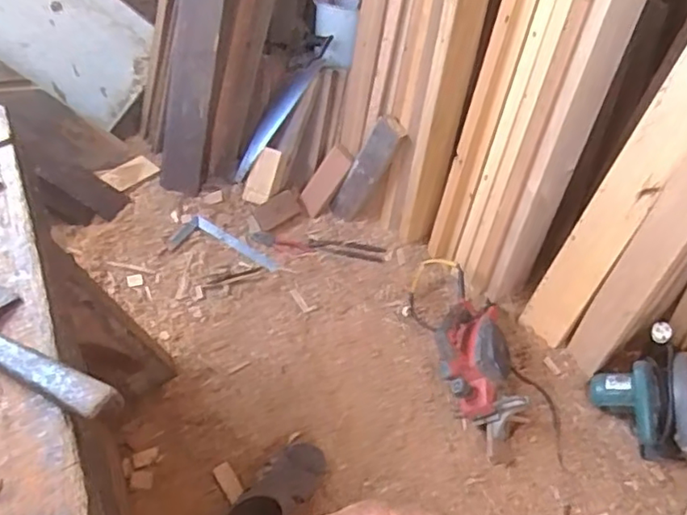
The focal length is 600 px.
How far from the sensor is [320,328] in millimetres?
1510

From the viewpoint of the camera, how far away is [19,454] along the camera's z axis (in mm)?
756

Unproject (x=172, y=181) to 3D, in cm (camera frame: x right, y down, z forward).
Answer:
(-47.1, -21.6, 170.9)

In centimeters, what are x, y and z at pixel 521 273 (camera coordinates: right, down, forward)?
(43.4, 3.8, 143.3)

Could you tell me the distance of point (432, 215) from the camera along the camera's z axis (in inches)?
61.31

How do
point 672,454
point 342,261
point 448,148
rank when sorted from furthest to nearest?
point 342,261
point 448,148
point 672,454

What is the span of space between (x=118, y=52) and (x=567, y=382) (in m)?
1.459

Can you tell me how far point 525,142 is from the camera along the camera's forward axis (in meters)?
1.249

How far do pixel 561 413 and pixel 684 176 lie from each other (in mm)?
561

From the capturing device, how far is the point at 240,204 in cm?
170.9

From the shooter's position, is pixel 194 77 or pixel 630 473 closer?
pixel 630 473

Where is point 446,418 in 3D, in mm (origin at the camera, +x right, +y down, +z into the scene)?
(224, 346, 1307)

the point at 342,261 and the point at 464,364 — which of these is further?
the point at 342,261

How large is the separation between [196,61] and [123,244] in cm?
51.5

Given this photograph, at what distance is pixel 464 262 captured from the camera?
57.24 inches

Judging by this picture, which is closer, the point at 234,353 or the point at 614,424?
the point at 614,424

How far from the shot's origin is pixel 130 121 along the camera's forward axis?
6.575 feet

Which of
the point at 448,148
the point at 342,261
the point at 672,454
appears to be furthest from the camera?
the point at 342,261

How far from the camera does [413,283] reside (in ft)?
5.021

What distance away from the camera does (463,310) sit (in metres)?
1.329

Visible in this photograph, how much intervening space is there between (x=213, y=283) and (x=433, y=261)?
561 millimetres

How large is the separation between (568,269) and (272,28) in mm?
1066

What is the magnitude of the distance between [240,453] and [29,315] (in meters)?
0.619
